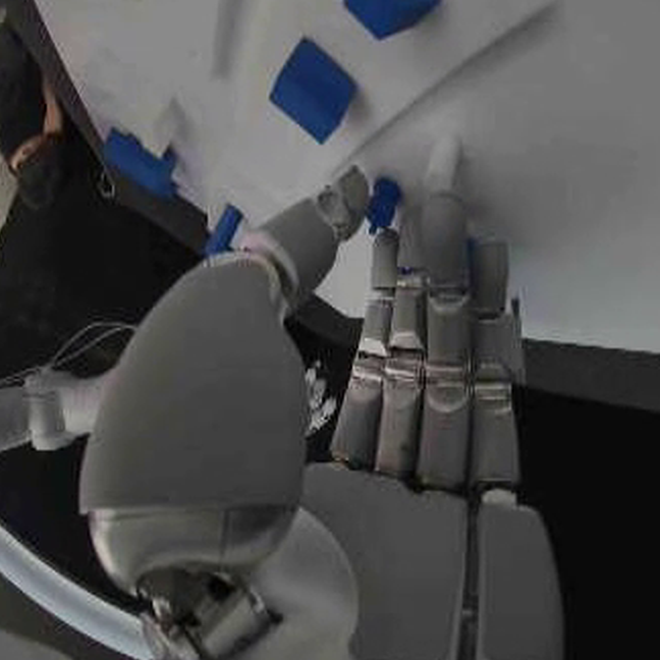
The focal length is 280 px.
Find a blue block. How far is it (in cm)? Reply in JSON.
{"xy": [310, 88], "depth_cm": 6.9}
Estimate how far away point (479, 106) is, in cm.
6.9
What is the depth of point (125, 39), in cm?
9.7
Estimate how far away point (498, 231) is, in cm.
10.8
